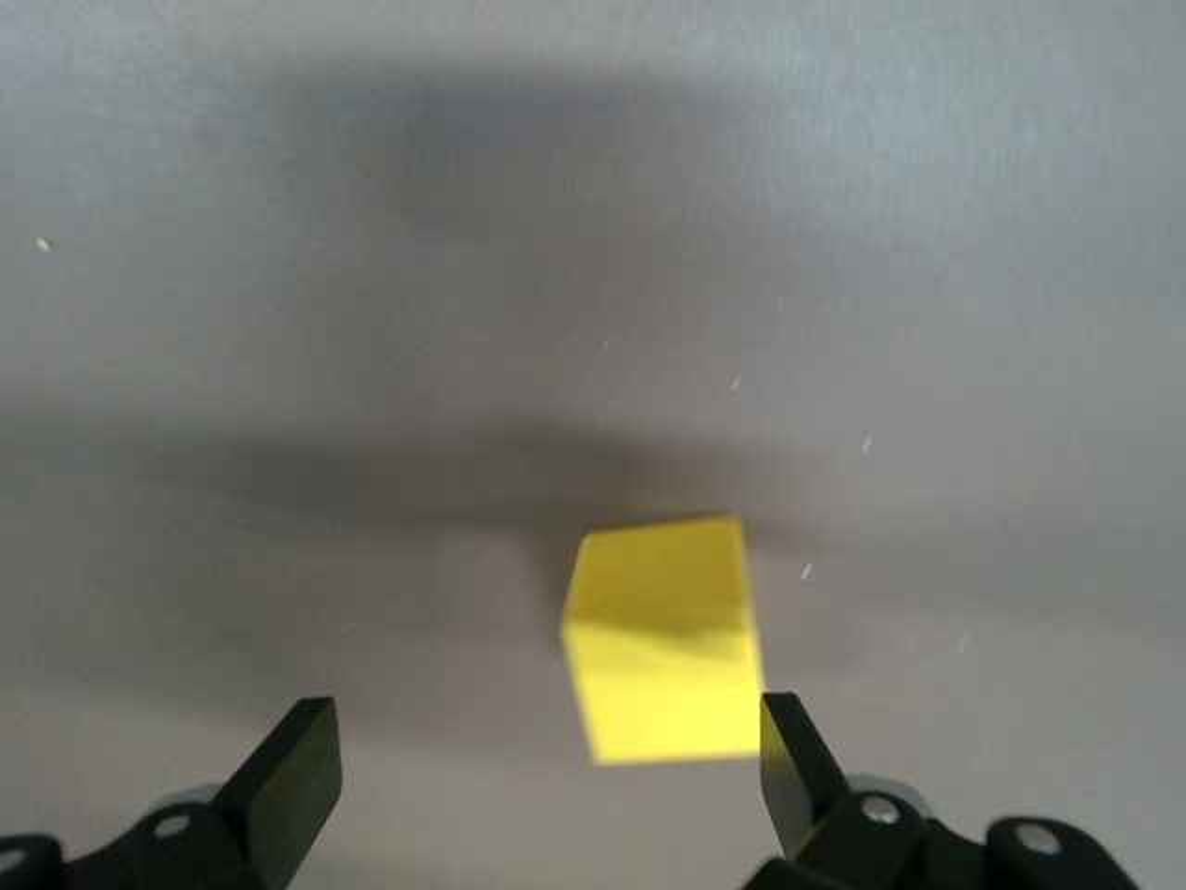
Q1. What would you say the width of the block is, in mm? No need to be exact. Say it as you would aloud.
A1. fifty-two millimetres

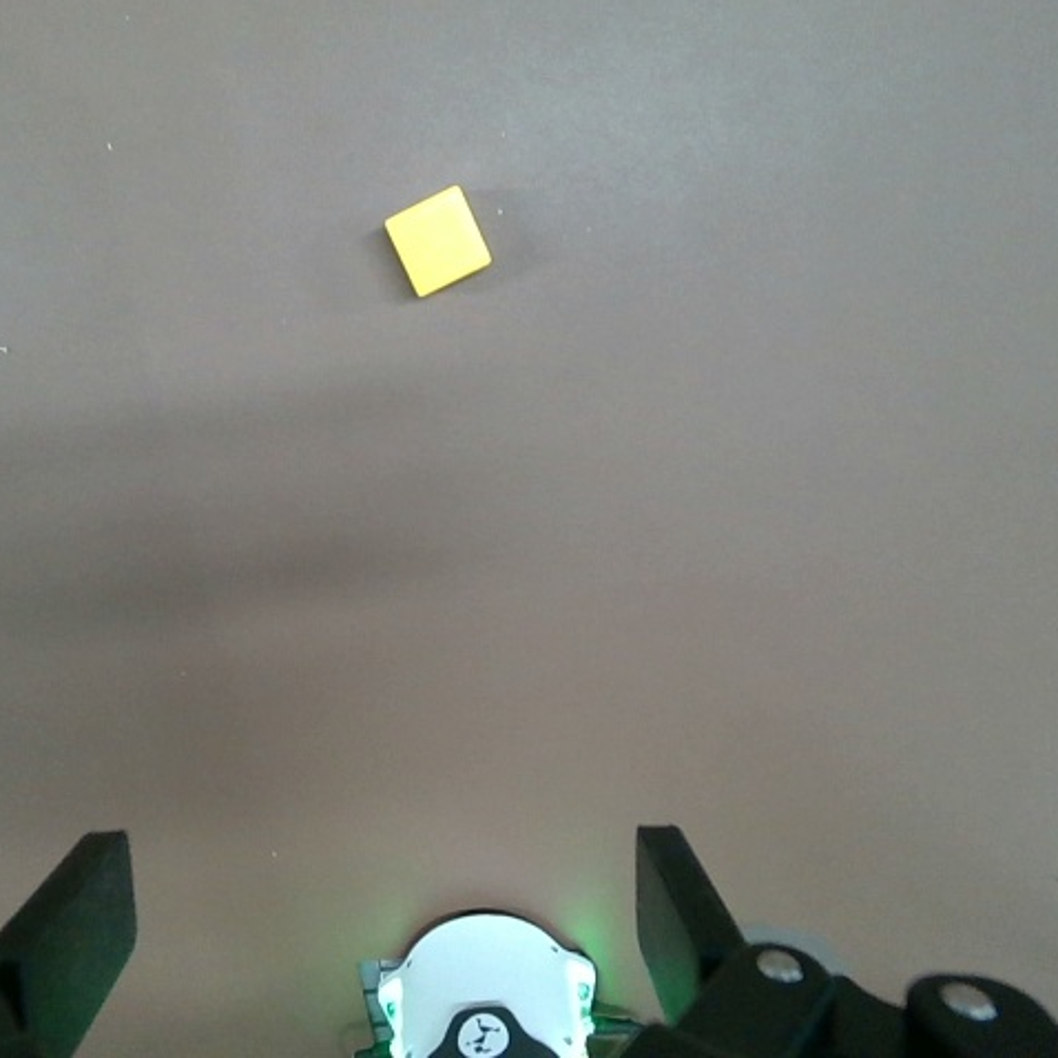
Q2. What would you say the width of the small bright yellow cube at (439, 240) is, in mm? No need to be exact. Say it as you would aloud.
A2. forty-eight millimetres

